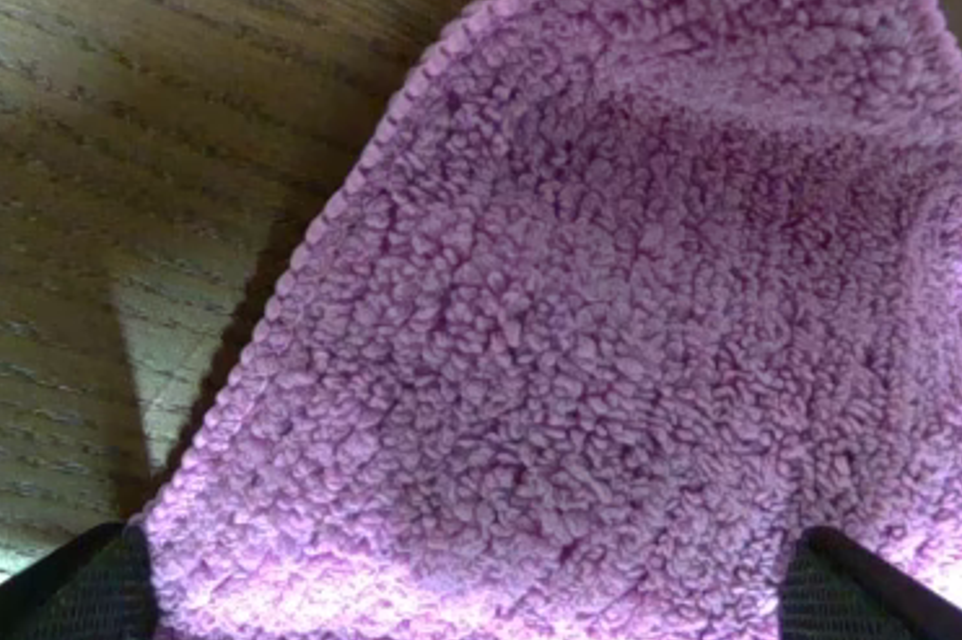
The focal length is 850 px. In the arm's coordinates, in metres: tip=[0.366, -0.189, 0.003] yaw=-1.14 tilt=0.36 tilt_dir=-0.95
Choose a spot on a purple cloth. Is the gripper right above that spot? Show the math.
Purple cloth: pixel (724, 286)
Where the gripper would land: (446, 564)
Error right in the image ≈ 0.036 m
Error up in the image ≈ 0.028 m
Image right, in the arm's axes = (cos(yaw), sin(yaw)) = (cos(-1.14), sin(-1.14)) = (0.418, -0.909)
Image up, in the arm's axes = (-sin(yaw), cos(yaw)) = (0.909, 0.418)
Move = error right × image right + error up × image up = 0.036 × (0.418, -0.909) + 0.028 × (0.909, 0.418) = (0.041, -0.021) m
Goal = tip + move = (0.366, -0.189) + (0.041, -0.021) = (0.407, -0.210) m
Length of the move = √(0.041² + (-0.021)²) = 0.046 m
Lined up (within 0.02 m)? 0.046 ≥ 0.02, so no
